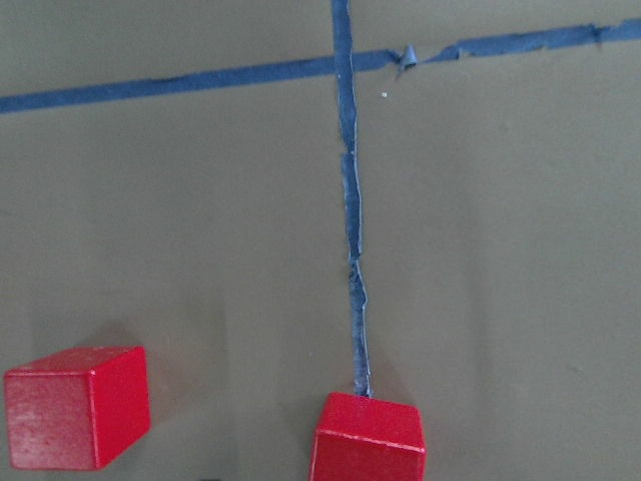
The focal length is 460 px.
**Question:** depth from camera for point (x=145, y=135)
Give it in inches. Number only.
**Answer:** 10.4

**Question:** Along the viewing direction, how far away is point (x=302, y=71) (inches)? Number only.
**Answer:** 9.9

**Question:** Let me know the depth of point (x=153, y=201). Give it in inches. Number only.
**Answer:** 10.4

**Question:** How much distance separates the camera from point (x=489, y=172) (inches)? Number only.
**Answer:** 9.4

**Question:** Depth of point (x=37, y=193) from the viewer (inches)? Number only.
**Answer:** 10.8

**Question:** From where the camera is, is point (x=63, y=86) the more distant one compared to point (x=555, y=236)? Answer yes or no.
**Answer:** Yes.

